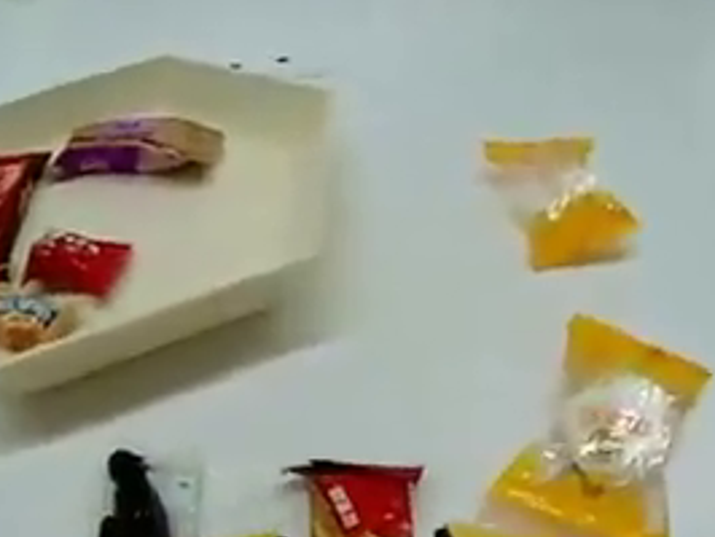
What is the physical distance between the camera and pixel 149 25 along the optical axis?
1.449 ft

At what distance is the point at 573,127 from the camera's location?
30.8 cm

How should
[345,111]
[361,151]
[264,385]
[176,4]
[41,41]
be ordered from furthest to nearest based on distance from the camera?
1. [176,4]
2. [41,41]
3. [345,111]
4. [361,151]
5. [264,385]

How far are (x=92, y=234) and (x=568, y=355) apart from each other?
0.191m

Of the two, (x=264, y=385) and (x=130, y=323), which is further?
(x=264, y=385)

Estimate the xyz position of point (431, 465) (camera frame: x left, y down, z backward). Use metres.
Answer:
(-0.021, 0.056, -0.154)

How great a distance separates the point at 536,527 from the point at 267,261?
13.2 cm

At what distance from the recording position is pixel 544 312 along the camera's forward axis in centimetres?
19.9

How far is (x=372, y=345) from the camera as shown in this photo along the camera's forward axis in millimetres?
187

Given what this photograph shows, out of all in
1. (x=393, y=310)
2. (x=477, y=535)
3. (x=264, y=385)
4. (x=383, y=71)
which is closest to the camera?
(x=477, y=535)

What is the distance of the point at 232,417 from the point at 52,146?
197 millimetres

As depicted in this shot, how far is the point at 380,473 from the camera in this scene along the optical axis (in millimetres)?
141

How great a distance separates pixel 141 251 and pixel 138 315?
70 millimetres

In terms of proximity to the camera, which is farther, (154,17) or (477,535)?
(154,17)

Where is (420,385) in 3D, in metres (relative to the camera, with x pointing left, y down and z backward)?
(-0.020, 0.037, -0.176)

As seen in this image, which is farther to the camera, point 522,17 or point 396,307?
point 522,17

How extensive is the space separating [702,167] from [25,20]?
2.115ft

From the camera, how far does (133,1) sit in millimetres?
515

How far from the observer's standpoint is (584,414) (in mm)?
149

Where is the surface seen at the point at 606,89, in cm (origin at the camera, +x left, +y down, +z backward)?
(-17.3, -12.3, -35.3)

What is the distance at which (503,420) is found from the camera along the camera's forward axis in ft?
0.543

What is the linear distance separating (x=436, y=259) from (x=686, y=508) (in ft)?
0.428

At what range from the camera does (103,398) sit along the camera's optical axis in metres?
0.167
